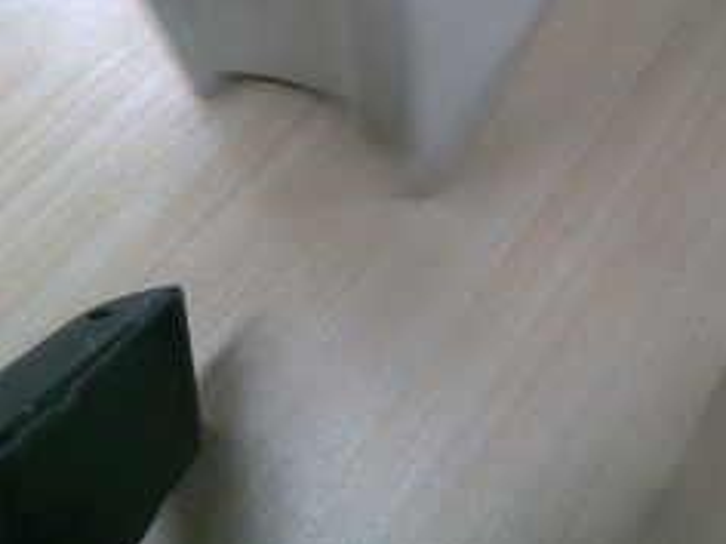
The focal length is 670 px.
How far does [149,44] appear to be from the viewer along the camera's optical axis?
141mm

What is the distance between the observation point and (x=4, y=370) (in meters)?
0.072

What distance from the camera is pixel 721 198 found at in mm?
110

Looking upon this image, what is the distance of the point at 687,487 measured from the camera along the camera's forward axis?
3.57 inches

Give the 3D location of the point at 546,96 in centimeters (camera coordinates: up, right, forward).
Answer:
(3.4, 3.5, 12.4)

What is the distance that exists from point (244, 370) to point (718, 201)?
8.5 centimetres

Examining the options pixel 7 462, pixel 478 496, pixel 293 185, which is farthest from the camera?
pixel 293 185

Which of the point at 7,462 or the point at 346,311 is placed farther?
the point at 346,311

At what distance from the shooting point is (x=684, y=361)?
9.9 cm

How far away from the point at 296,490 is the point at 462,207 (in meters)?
0.053

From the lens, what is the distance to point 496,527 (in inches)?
3.63

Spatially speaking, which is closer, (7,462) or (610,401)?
(7,462)

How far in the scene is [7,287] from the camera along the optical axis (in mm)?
119

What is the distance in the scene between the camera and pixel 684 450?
9.3 centimetres

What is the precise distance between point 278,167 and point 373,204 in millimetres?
19

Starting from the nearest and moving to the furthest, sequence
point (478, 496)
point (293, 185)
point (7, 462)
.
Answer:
point (7, 462) < point (478, 496) < point (293, 185)

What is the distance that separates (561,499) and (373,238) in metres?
0.052

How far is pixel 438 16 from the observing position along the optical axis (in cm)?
10.7

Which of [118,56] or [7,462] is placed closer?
[7,462]

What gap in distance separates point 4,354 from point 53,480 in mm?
56

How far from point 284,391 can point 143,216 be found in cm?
4.2

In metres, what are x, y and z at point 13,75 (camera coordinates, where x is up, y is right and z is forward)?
(0.039, -0.068, 0.141)

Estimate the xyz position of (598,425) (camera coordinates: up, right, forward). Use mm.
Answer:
(-23, 35, 96)
